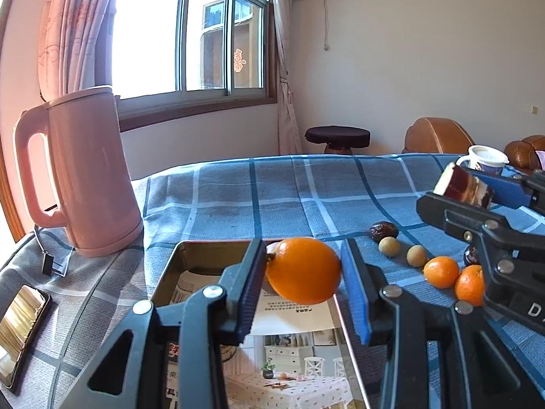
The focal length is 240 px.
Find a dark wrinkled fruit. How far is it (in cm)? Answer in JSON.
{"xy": [384, 231], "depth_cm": 29.2}
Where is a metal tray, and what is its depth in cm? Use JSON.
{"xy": [191, 249], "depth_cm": 23.4}
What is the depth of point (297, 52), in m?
2.404
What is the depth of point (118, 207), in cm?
27.6
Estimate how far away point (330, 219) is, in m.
0.361
